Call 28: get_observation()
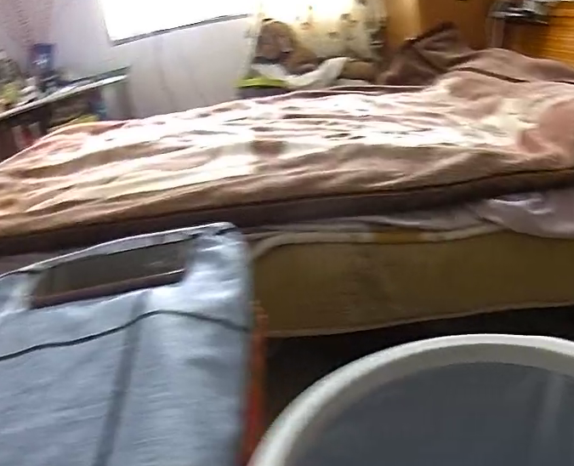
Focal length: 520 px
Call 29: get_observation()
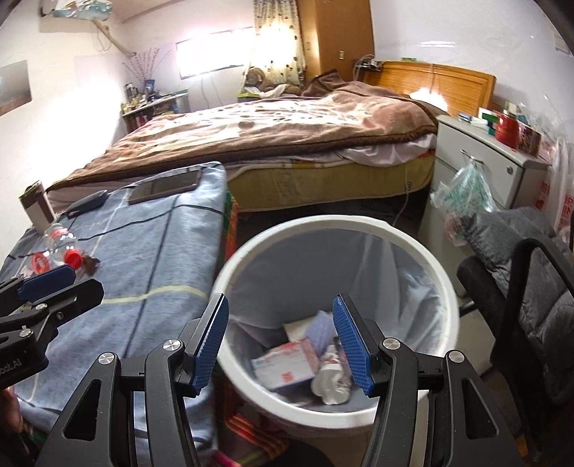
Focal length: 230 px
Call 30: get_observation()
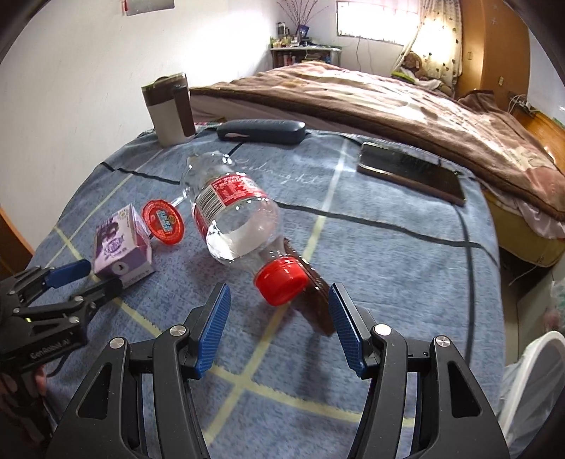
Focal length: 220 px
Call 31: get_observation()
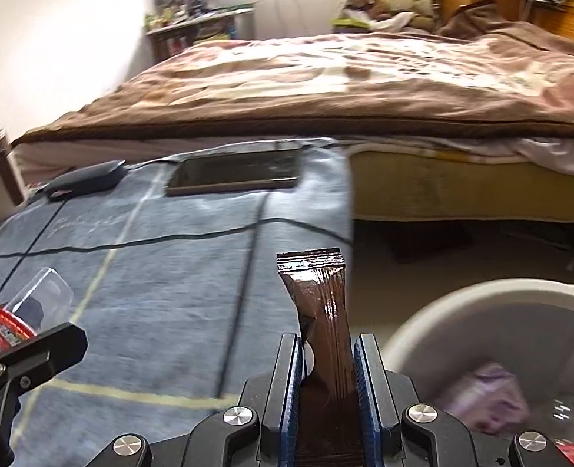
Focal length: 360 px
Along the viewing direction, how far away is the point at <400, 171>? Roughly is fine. Roughly 0.71 metres.
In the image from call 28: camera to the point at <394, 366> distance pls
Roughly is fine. The camera is 0.29 metres from the point at <394, 366>.
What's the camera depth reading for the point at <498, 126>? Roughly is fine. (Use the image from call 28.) Somewhere near 1.19 metres.
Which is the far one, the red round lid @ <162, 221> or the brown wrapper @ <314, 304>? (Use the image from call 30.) The red round lid is further.
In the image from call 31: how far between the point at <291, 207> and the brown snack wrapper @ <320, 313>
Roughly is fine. About 0.22 metres apart.
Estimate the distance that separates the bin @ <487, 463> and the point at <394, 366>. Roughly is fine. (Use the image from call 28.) I get 0.09 metres.
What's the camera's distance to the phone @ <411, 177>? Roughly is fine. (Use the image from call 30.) Roughly 0.23 metres from the viewpoint.
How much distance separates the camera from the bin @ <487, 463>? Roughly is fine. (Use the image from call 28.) 0.29 metres.
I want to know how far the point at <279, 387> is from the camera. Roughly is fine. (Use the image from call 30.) Roughly 0.11 metres from the viewpoint.
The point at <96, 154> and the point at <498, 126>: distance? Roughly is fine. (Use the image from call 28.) Around 1.07 metres.
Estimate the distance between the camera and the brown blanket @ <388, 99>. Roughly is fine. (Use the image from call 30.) 0.73 metres from the camera.
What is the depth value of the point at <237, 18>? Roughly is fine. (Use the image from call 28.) About 2.75 metres.
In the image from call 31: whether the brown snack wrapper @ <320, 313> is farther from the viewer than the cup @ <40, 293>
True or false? false
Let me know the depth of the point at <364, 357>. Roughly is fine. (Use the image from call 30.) That's 0.07 metres.
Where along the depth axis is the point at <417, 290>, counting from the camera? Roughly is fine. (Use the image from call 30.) I'd say 0.14 metres.
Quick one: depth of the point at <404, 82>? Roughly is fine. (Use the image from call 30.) The camera is 1.49 metres from the point at <404, 82>.
